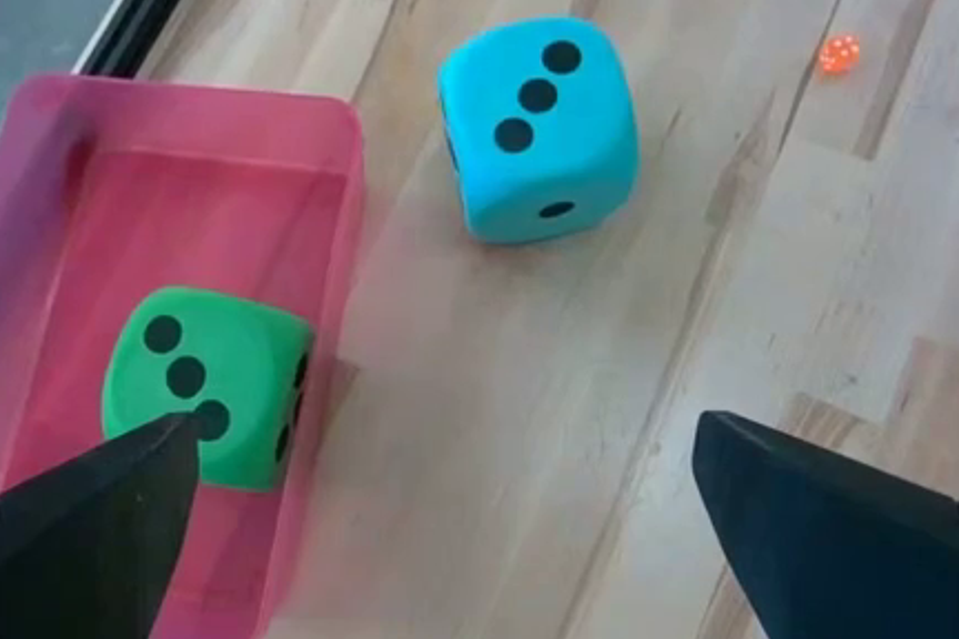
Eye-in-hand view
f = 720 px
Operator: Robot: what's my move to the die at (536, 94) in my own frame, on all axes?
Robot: right by 2 inches, up by 1 inch and forward by 9 inches
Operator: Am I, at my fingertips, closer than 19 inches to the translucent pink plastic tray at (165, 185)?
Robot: yes
